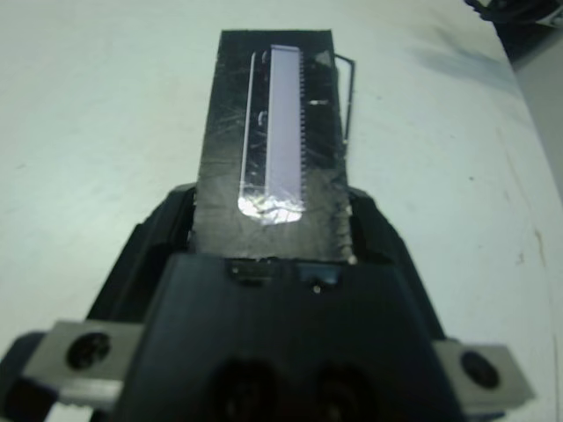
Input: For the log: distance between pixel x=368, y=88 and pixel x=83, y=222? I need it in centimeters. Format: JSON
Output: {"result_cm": 24.0}
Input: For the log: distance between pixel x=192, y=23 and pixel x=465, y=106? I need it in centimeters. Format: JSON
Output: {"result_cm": 27.0}
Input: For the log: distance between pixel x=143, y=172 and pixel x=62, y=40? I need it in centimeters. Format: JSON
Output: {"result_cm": 11.0}
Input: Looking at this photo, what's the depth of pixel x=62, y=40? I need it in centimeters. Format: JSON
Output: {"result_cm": 16.1}
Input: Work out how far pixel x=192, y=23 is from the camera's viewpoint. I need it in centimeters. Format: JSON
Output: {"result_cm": 20.3}
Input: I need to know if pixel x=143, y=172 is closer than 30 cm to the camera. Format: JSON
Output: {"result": true}
